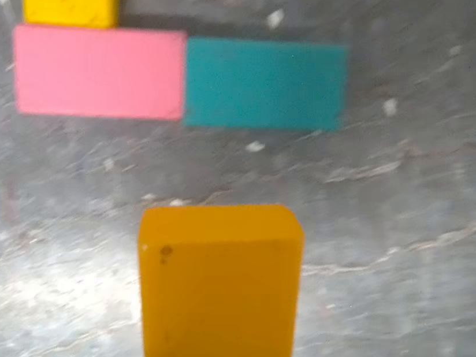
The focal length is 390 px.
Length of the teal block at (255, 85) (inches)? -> About 2.4 in
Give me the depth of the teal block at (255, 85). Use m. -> About 0.148 m
